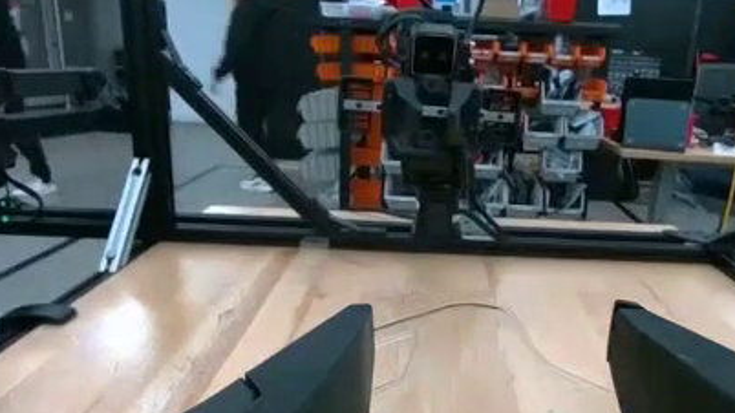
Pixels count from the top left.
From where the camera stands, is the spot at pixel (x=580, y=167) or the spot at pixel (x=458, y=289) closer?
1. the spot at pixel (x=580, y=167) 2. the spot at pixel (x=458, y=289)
2. the spot at pixel (x=458, y=289)
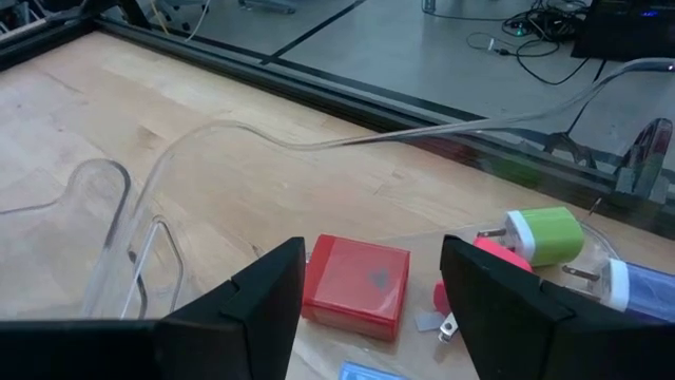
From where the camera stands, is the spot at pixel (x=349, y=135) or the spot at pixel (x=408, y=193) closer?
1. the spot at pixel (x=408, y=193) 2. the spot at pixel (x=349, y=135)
1. the spot at pixel (x=408, y=193)
